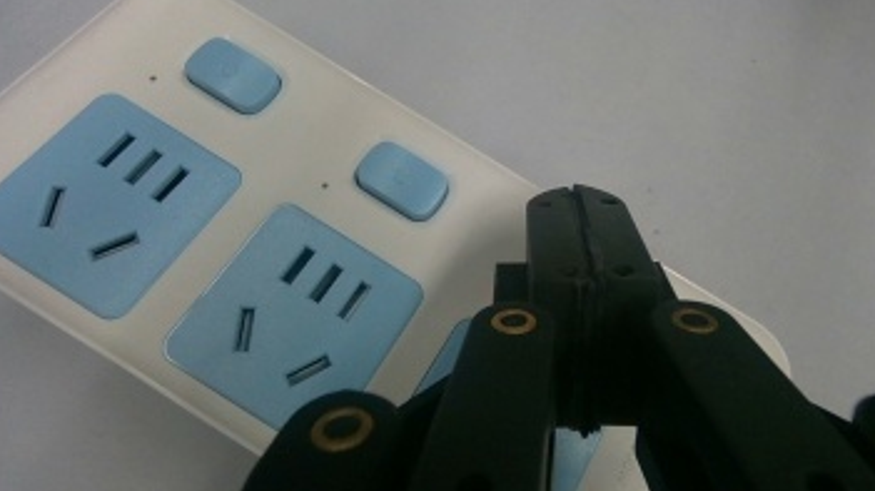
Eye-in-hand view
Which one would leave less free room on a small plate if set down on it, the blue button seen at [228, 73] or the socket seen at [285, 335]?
the socket
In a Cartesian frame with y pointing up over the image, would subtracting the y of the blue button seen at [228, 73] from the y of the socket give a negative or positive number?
negative
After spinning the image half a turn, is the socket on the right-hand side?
yes
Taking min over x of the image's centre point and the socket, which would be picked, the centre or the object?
the object
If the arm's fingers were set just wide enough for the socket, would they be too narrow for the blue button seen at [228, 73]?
no
